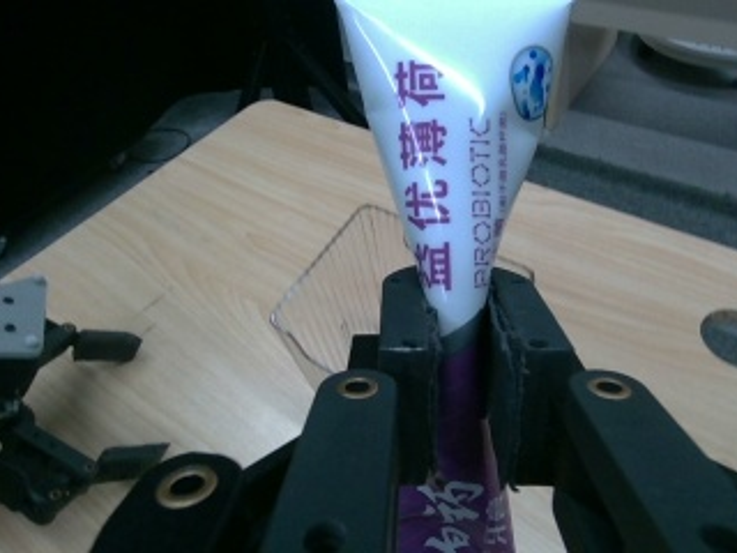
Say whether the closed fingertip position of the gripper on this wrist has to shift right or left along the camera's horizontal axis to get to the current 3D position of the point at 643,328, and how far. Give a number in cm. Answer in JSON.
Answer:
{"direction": "right", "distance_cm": 18.0}

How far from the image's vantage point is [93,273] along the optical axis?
18.19 inches

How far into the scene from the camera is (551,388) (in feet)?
0.242

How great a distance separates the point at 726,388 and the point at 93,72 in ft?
5.251

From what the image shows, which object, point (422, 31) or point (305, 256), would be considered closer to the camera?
point (422, 31)

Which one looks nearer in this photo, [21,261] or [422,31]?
[422,31]

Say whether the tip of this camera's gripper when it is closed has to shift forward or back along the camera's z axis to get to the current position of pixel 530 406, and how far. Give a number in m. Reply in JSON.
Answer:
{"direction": "back", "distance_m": 0.037}

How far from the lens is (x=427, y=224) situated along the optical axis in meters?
0.081

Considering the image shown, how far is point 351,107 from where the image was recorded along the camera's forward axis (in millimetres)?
1490

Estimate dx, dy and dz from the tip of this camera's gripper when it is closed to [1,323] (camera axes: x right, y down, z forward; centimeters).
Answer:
(-20.6, 1.8, 16.1)

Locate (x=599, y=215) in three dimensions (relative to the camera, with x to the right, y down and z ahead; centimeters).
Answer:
(20.1, -5.3, 41.8)

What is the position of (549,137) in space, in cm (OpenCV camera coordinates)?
(53.1, -40.9, 142.6)

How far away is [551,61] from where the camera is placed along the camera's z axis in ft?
0.242

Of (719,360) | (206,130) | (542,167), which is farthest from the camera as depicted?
(206,130)

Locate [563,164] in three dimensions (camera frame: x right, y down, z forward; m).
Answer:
(0.546, -0.313, 1.360)

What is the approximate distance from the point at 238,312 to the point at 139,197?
0.207 meters

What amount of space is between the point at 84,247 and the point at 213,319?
174 millimetres

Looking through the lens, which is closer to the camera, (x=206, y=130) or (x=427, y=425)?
(x=427, y=425)

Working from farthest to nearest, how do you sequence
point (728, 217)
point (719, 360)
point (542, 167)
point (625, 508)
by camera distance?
point (542, 167) → point (728, 217) → point (719, 360) → point (625, 508)

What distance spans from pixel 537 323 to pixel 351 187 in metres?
0.421

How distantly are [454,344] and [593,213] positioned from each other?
0.383 m

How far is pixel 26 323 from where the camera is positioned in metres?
0.280

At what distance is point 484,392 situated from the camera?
92mm

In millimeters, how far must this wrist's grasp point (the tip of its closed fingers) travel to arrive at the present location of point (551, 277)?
301

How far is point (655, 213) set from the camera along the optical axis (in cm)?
119.0

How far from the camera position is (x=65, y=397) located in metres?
0.380

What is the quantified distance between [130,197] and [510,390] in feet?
1.748
